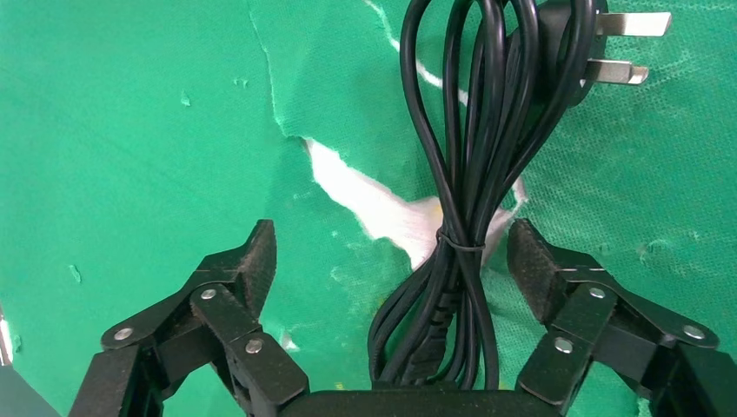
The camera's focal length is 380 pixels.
I need to know: is point 644,334 nearer the camera than point 548,191 is? True or false? true
I need to know: is point 155,399 nearer the camera than point 666,225 is? True or false? true
I need to know: is point 82,165 nearer the camera than point 296,328 is? True or false? false
From this vantage point, how far off is point 9,129 in cm? Number only. 28.9
Please compute the straight-line distance between point 644,334 and point 548,191. (Unit: cm) Number only. 7.2
